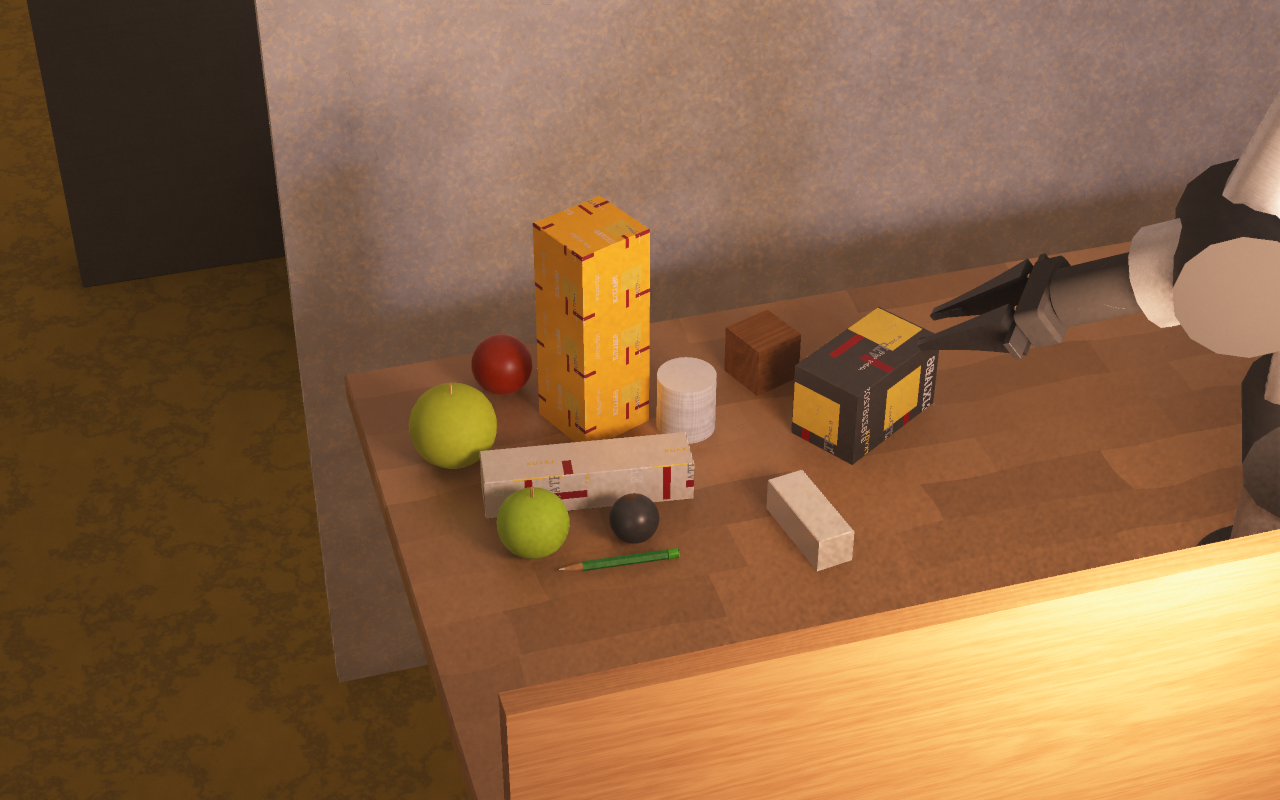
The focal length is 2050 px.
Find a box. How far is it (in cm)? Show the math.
Pixel: (863, 385)
Edges: (831, 341), (898, 429)
Span in the image = √((898 − 831)² + (429 − 341)²) = 111 px
Actual span ≈ 10.3 cm
Depth = focal length × actual span ÷ span in the image = 2050 × 10.3 ÷ 111 = 190.2 cm
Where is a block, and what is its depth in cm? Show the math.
Pixel: (762, 352)
Edges: (724, 369), (800, 335)
Span in the image = √((800 − 724)² + (369 − 335)²) = 83 px
Actual span ≈ 8.2 cm
Depth = focal length × actual span ÷ span in the image = 2050 × 8.2 ÷ 83 = 202.5 cm
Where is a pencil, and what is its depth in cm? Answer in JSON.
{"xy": [624, 560], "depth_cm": 172.6}
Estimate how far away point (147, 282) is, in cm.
337.2
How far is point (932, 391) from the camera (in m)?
1.899
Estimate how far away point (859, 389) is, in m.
1.799
